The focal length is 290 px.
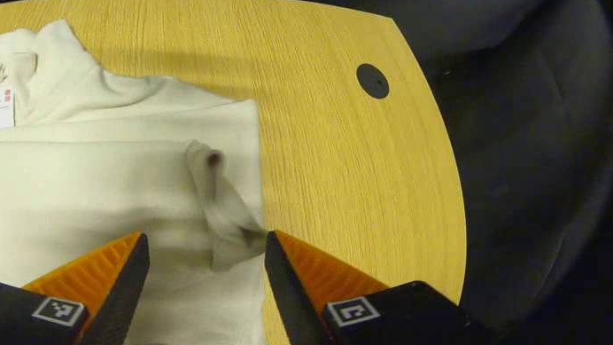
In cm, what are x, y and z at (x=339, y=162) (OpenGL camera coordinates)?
(3.5, 1.1, -29.8)

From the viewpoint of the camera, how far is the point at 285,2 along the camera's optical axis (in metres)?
0.310

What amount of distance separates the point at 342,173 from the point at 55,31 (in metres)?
0.347

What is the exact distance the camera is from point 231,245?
21.3 cm

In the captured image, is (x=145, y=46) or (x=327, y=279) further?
(x=145, y=46)

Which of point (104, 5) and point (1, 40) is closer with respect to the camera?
point (1, 40)

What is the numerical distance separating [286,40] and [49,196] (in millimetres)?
308

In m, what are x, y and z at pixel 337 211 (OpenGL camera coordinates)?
(0.034, -0.045, -0.288)

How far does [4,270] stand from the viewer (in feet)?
0.416

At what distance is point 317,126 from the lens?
293mm

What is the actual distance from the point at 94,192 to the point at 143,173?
0.045m

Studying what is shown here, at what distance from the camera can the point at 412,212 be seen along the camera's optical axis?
0.334 meters

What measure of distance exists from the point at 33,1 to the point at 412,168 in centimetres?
53.6

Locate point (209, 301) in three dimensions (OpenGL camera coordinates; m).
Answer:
(-0.068, -0.126, -0.205)

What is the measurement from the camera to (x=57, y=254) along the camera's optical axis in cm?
15.5

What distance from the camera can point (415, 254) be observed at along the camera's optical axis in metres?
0.329

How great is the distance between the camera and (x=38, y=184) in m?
0.154

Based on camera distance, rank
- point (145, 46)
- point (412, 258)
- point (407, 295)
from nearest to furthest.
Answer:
point (407, 295) → point (145, 46) → point (412, 258)

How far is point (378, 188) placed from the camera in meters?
0.315

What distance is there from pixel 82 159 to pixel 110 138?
0.031 metres

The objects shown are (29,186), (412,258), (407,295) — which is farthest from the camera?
(412,258)

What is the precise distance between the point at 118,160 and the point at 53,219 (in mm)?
82
